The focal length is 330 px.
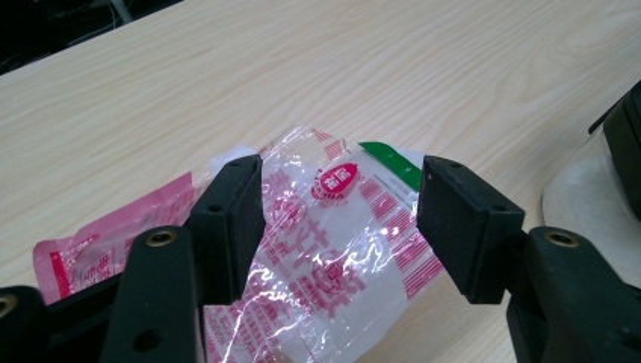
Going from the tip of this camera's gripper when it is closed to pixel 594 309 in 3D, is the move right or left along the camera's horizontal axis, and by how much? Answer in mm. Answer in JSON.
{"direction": "right", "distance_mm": 33}

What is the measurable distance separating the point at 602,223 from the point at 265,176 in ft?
0.547

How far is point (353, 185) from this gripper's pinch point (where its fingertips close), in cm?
6.5

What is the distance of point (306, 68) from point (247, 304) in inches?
8.62

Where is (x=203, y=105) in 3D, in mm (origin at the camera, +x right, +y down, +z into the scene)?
(-101, -66, 283)

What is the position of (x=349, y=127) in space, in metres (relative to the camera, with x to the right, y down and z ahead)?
(0.023, -0.042, 0.257)

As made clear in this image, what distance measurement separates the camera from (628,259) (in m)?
0.149

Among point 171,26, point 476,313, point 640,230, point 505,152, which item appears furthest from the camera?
point 171,26

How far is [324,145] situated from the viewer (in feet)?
0.627

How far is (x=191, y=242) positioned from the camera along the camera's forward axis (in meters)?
0.071

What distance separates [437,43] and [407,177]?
20.1 cm

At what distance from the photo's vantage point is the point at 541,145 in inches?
9.22

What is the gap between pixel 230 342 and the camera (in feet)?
0.487

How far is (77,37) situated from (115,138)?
5.150ft

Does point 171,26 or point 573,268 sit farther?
point 171,26

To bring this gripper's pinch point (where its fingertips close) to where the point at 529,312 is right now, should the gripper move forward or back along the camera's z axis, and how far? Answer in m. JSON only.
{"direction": "back", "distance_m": 0.045}

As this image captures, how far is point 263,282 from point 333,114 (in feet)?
0.502

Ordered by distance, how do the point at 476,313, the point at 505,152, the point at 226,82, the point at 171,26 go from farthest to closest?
the point at 171,26 → the point at 226,82 → the point at 505,152 → the point at 476,313

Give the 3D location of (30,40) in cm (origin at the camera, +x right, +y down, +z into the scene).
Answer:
(-118.1, -57.8, 133.1)

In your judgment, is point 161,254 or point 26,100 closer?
point 161,254

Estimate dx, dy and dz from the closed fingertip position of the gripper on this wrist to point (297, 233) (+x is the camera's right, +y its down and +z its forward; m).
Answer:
(-0.022, 0.025, 0.058)

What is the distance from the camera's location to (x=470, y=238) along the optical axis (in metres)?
0.077

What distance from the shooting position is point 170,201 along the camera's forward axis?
7.89 inches

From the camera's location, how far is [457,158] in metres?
0.234

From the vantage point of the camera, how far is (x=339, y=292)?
0.496 ft

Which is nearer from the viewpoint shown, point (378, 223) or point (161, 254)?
point (161, 254)

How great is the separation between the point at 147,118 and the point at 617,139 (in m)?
0.311
